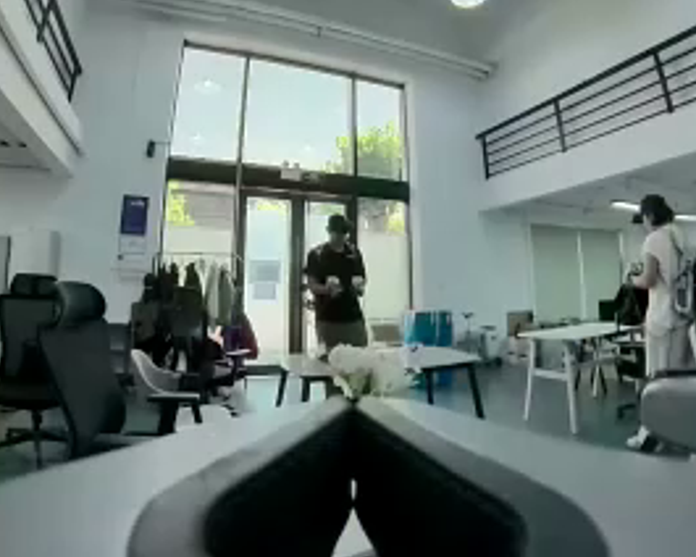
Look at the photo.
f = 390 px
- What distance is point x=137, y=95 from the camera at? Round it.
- around 4.2m
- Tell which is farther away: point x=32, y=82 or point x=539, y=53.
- point x=539, y=53
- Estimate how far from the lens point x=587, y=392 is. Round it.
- around 4.3m
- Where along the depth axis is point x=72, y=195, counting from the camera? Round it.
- around 3.9m
